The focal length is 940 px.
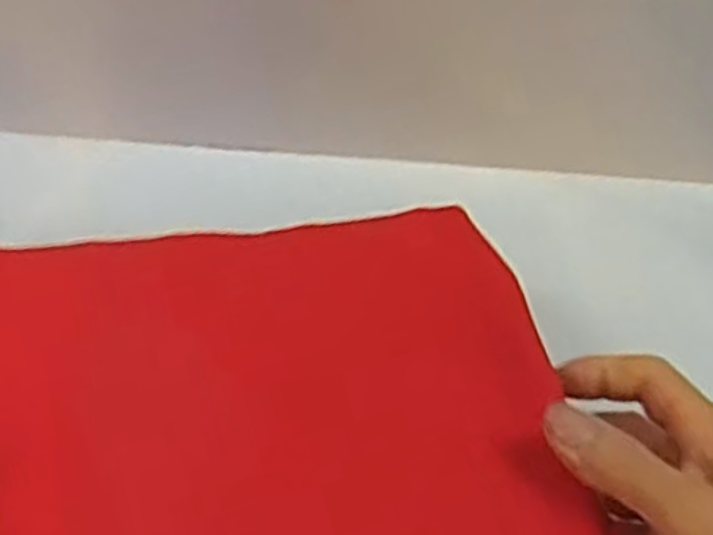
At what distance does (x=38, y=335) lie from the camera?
0.351 meters

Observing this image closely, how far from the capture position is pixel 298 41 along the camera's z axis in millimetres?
506

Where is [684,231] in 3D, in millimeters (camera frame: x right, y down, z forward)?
(192, -23, 575)

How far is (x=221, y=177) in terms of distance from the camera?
1.849 ft

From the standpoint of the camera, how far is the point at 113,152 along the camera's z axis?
0.547 metres

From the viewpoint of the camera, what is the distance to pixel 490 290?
39.1 centimetres

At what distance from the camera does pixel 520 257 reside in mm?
548

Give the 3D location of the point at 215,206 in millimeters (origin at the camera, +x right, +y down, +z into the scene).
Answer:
(-86, -37, 560)

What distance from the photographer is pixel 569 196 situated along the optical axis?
578 millimetres

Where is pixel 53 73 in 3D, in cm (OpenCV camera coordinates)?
(-17.0, -10.8, 50.4)

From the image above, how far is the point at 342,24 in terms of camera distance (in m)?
0.501

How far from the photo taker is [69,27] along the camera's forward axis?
48.7 centimetres
